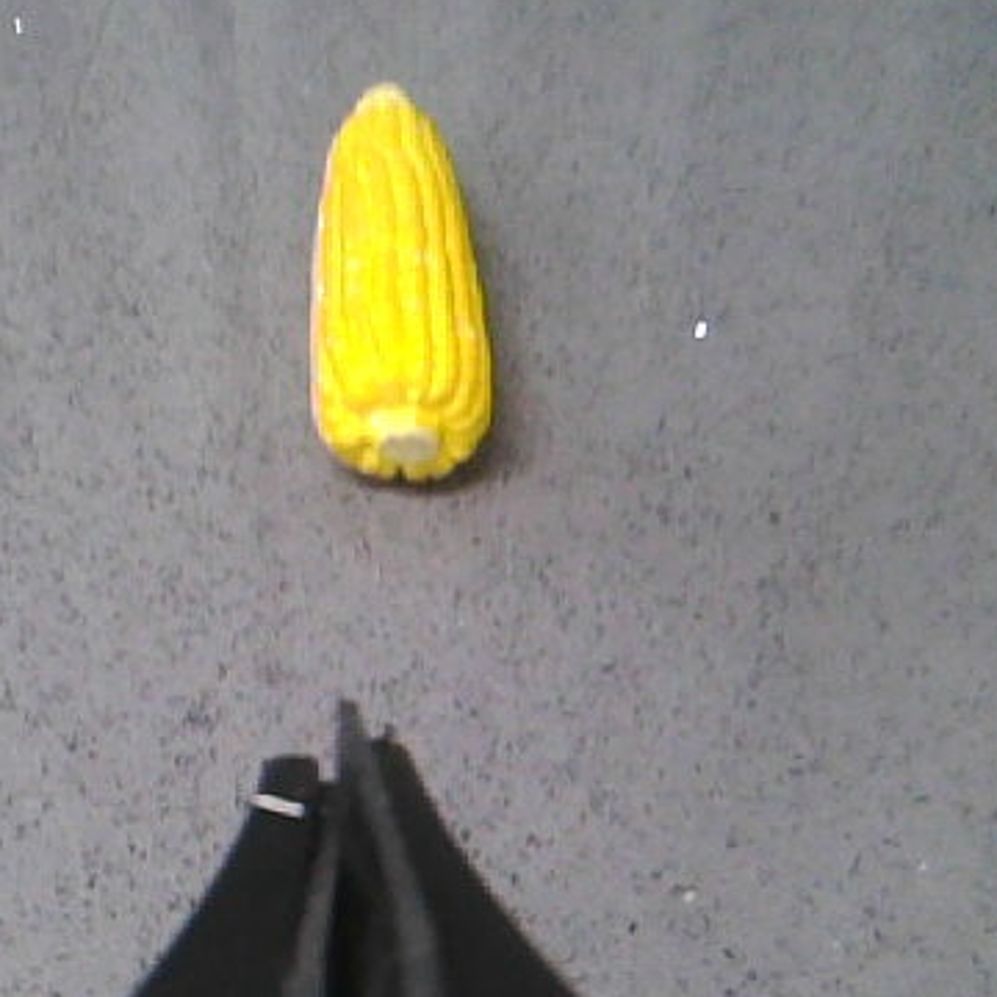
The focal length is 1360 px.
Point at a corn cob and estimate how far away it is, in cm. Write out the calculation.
Position in the image: (402, 283)
Endpoints: (311, 283), (483, 283)
Apparent span = 483 − 311 = 172 px
Physical span ≈ 5.0 cm
Distance = focal length × physical span / apparent span = 1360 × 5.0 / 172 = 39.5 cm
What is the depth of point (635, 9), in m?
0.578
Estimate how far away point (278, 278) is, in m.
0.460
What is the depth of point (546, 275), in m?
0.456
